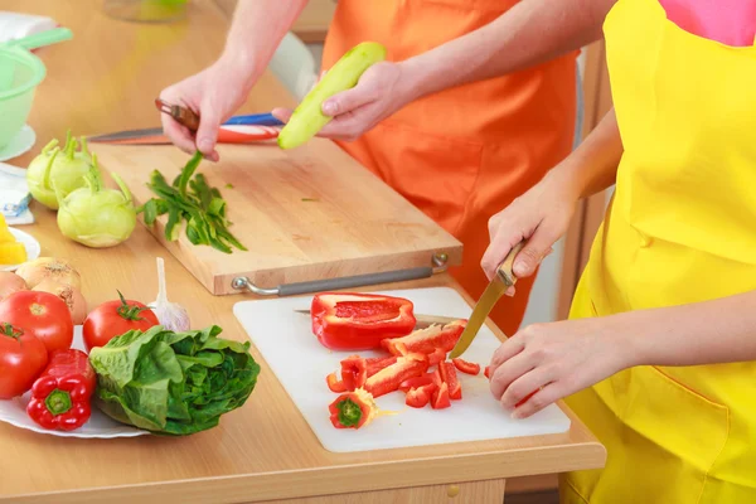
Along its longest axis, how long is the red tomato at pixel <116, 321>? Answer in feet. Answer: approx. 0.2 ft
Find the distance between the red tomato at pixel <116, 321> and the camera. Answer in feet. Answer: approx. 5.4 ft
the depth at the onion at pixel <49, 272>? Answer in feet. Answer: approx. 5.9 ft
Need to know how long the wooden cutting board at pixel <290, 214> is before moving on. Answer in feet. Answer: approx. 1.4 ft
